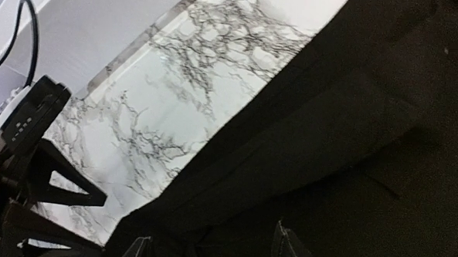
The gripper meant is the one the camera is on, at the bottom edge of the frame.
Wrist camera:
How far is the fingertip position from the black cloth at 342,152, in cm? The fingertips are 12 centimetres from the black cloth at 342,152.
